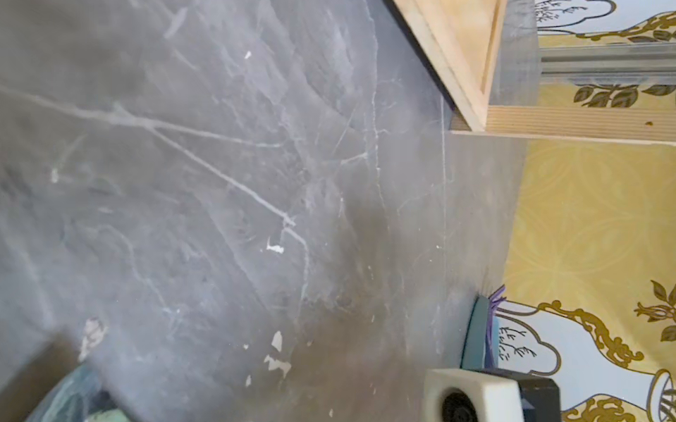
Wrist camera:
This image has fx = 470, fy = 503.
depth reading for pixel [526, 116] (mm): 368
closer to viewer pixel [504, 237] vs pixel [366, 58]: pixel [366, 58]
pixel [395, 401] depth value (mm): 361
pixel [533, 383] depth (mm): 208
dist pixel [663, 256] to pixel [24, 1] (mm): 835
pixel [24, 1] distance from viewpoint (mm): 86
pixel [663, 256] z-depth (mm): 753
